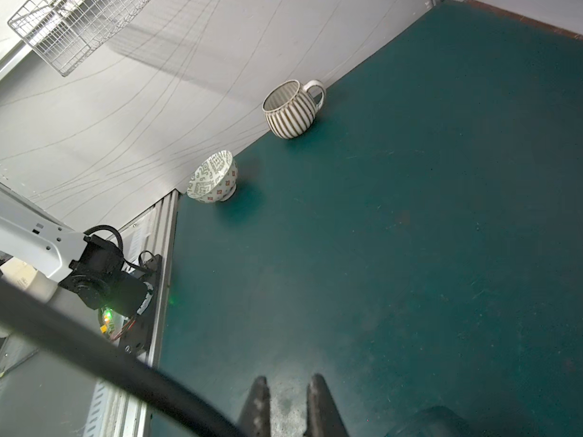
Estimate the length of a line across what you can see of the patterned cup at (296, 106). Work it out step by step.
True size ≈ 11.0 cm
Opposite edges: (281, 84), (309, 126)
Size in the image = sqrt((309 - 281)^2 + (126 - 84)^2) = 50 px
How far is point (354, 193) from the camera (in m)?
0.493
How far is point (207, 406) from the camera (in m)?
0.060
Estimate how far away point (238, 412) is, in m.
0.377
